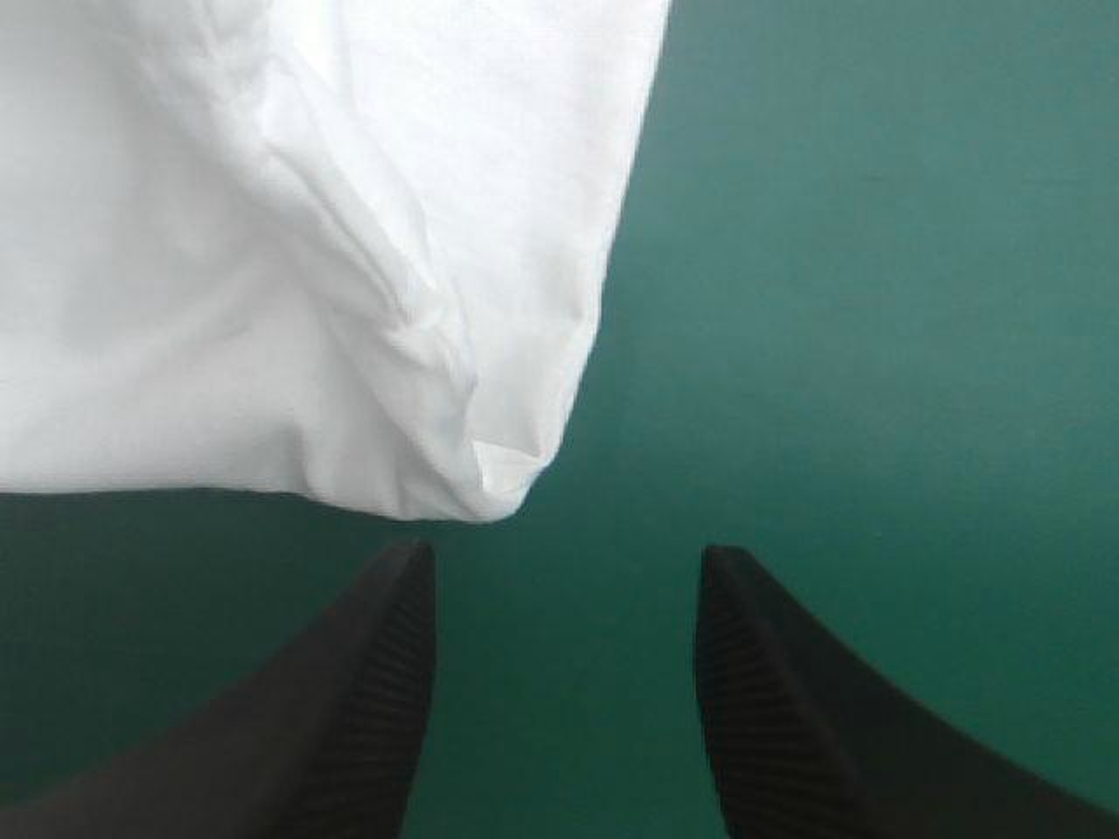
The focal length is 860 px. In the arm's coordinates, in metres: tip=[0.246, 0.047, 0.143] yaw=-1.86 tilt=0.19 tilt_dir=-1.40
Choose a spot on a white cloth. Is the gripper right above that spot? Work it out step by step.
White cloth: at (308, 228)
Going straight down, the gripper lands at: (528, 489)
Offset right in the picture: about -0.035 m
Offset up in the picture: about 0.050 m
Picture right, in the arm's axes = (cos(yaw), sin(yaw)) = (cos(-1.86), sin(-1.86)) = (-0.285, -0.958)
Picture up, in the arm's axes = (-sin(yaw), cos(yaw)) = (0.958, -0.285)
Move = offset right * picture right + offset up * picture up = -0.035 * (-0.285, -0.958) + 0.050 * (0.958, -0.285) = (0.058, 0.019) m
Goal = tip + move = (0.246, 0.047) + (0.058, 0.019) = (0.304, 0.066) m
Length of the move = sqrt(0.058^2 + 0.019^2) = 0.061 m
Lined up (within 0.02 m)? 0.061 >= 0.02, so no
